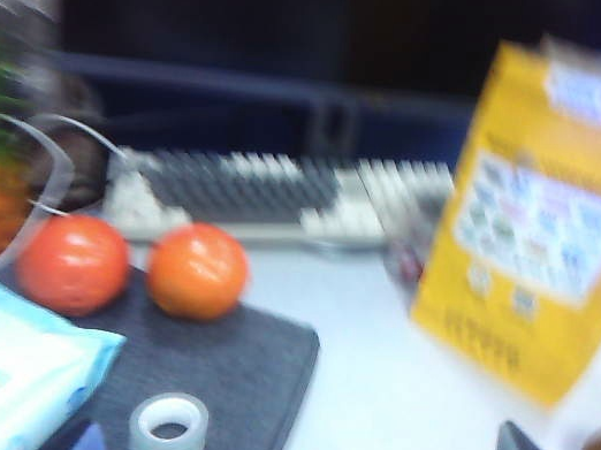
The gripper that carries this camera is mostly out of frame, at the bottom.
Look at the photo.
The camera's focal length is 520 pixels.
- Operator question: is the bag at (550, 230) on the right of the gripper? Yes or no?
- Yes
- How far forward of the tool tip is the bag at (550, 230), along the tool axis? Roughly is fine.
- 28 centimetres
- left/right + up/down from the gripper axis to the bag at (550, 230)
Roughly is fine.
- 16 centimetres to the right, 12 centimetres down
